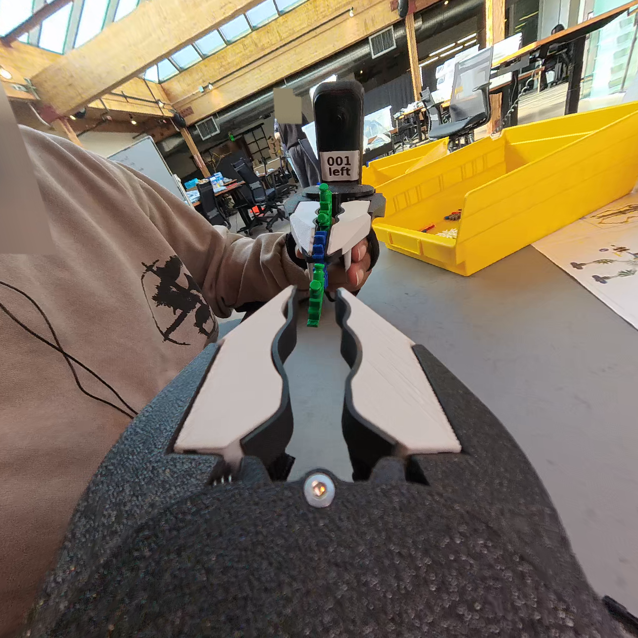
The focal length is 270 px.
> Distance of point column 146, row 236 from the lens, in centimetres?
33.0 cm
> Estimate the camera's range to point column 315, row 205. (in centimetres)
23.2 cm
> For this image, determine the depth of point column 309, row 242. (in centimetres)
17.5 cm
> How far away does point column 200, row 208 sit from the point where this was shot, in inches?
143.1 in
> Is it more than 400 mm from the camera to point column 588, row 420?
No
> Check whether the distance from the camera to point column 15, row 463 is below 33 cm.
Yes
